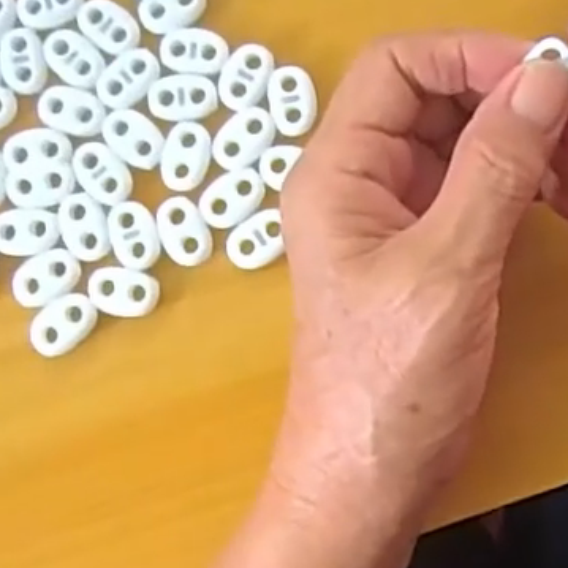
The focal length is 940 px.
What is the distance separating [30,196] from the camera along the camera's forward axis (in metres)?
0.31

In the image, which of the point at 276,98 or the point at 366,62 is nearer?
the point at 366,62

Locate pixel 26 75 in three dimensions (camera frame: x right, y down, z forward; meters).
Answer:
(-0.086, -0.069, 0.309)

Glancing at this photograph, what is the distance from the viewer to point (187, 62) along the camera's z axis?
30.5 centimetres

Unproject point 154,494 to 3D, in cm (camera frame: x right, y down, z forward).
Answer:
(-4.2, 6.7, 31.0)

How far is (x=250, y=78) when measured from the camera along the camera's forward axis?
303mm

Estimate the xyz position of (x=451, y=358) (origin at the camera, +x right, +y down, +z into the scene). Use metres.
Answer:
(0.041, 0.018, 0.232)

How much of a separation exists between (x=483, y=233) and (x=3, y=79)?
172mm

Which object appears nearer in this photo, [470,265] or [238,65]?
[470,265]

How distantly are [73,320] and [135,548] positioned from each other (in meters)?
0.08

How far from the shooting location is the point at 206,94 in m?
0.30

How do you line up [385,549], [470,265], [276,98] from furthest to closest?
[276,98] > [385,549] > [470,265]

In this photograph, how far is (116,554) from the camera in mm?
314

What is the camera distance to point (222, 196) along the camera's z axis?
30.3 centimetres

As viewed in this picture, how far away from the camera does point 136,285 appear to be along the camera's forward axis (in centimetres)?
30.3

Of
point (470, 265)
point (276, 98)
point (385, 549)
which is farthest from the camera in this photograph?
point (276, 98)

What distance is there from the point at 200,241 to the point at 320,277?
7.3cm

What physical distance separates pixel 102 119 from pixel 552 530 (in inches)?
11.50

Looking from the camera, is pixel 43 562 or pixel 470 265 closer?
pixel 470 265

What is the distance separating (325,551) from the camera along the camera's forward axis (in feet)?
0.82

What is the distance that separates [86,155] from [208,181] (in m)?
0.04

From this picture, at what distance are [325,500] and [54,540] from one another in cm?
11.0

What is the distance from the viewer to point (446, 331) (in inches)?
8.99
